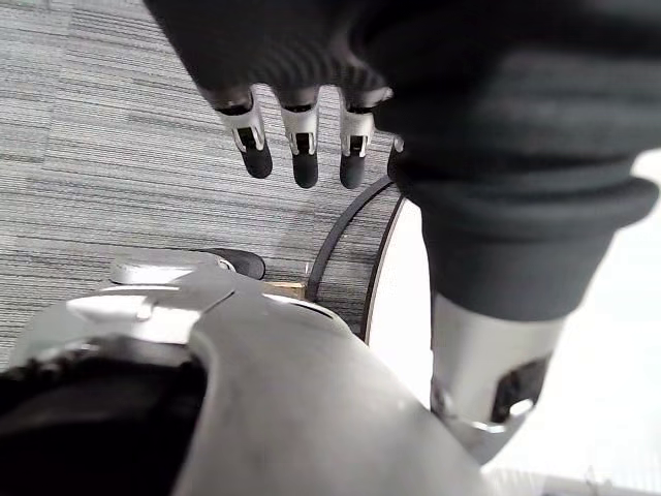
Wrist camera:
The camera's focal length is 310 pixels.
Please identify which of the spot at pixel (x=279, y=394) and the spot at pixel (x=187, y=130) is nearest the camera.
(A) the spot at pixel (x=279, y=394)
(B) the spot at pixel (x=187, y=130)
(A) the spot at pixel (x=279, y=394)
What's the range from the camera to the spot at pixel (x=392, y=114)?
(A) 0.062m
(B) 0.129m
(A) 0.062m
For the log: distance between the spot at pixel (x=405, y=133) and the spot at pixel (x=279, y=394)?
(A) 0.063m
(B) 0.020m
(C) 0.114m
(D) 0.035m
(A) 0.063m
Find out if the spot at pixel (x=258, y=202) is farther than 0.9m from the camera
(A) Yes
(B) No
(B) No
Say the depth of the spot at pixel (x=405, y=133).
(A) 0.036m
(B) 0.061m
(B) 0.061m
